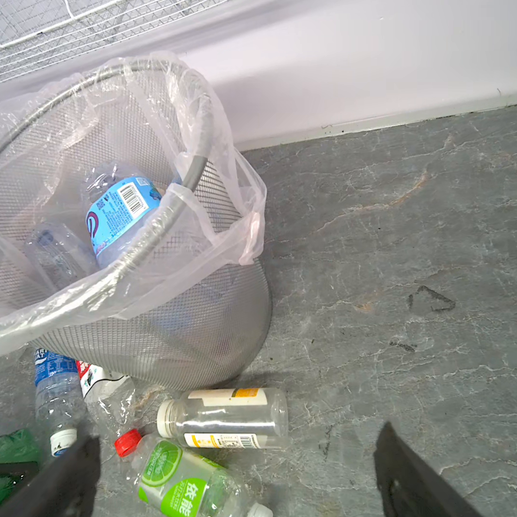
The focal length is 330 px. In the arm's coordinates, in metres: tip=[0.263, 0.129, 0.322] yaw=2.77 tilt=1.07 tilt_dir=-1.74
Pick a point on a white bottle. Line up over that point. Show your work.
White bottle: pixel (185, 485)
Going straight down, the gripper lands at: (332, 478)
Offset right in the picture: about -0.142 m
Offset up in the picture: about -0.006 m
Picture right, in the arm's axes = (cos(yaw), sin(yaw)) = (cos(2.77), sin(2.77)) = (-0.932, 0.363)
Picture up, in the arm's axes = (-sin(yaw), cos(yaw)) = (-0.363, -0.932)
Move = offset right * picture right + offset up * picture up = -0.142 * (-0.932, 0.363) + (-0.006) * (-0.363, -0.932) = (0.135, -0.046) m
New position = tip + move = (0.263, 0.129) + (0.135, -0.046) = (0.398, 0.083) m
Length of the move = sqrt(0.135^2 + (-0.046)^2) = 0.143 m
Lined up before moving (within 0.02 m)? 0.143 >= 0.02, so no
